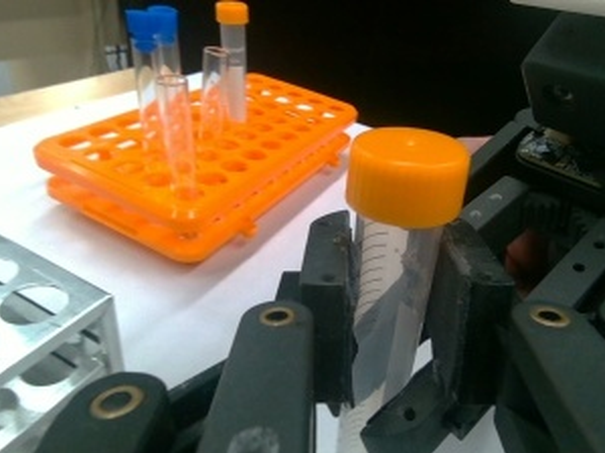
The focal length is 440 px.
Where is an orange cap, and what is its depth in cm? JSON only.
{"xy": [409, 168], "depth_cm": 7.6}
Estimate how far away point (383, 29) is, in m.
1.041
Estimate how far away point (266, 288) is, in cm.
27.4
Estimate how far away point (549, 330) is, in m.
0.067
